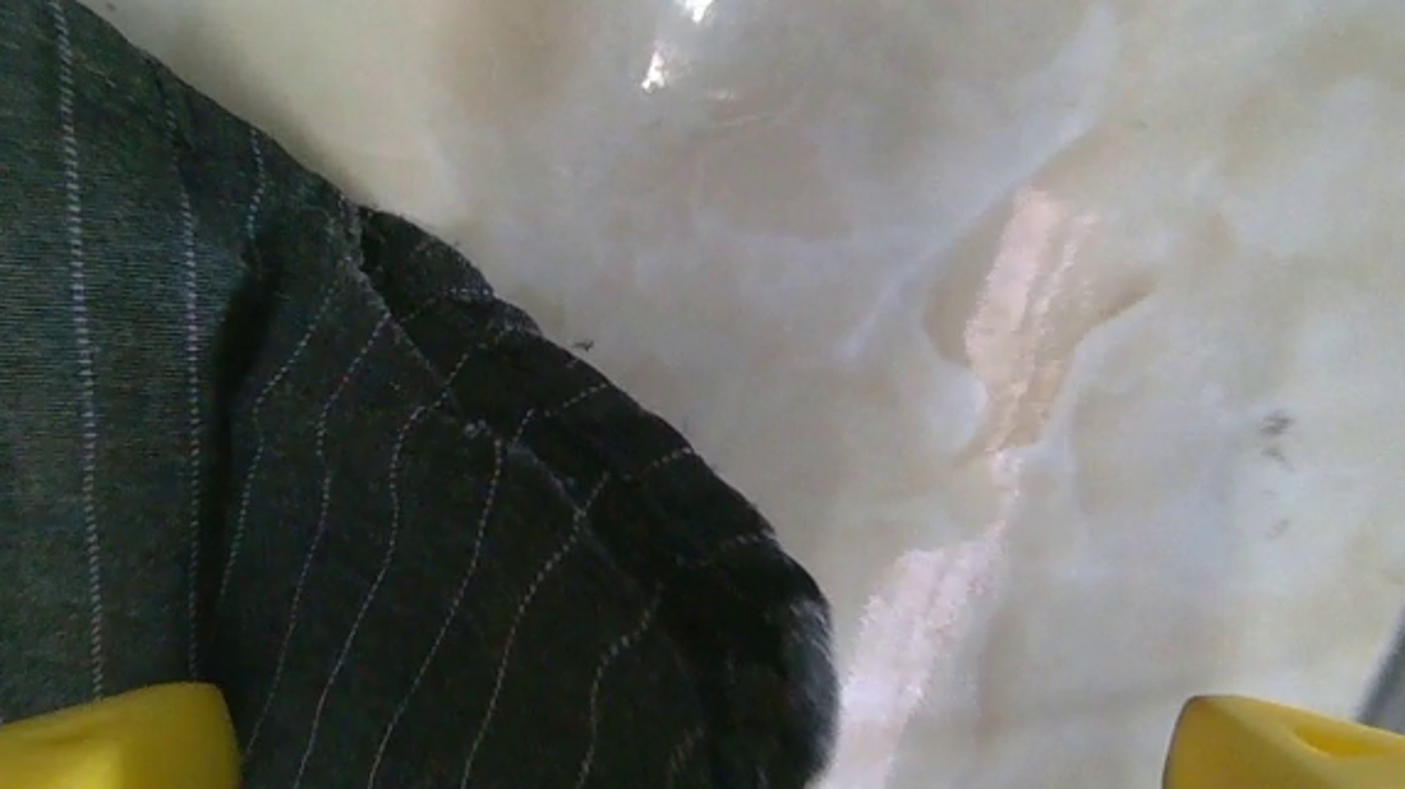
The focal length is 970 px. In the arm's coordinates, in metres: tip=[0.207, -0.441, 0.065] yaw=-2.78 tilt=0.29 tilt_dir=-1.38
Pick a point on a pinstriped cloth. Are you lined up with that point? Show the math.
Pinstriped cloth: at (251, 447)
Where the gripper would land: (685, 562)
Gap right in the picture ≈ -0.054 m
Gap up in the picture ≈ 0.022 m
Picture right, in the arm's axes = (cos(yaw), sin(yaw)) = (cos(-2.78), sin(-2.78)) = (-0.935, -0.354)
Picture up, in the arm's axes = (-sin(yaw), cos(yaw)) = (0.354, -0.935)
Move = gap right * picture right + gap up * picture up = -0.054 * (-0.935, -0.354) + 0.022 * (0.354, -0.935) = (0.058, -0.001) m
Target = tip + move = (0.207, -0.441) + (0.058, -0.001) = (0.265, -0.442) m
Length of the move = sqrt(0.058^2 + (-0.001)^2) = 0.058 m
Lined up (within 0.02 m)? 0.058 >= 0.02, so no
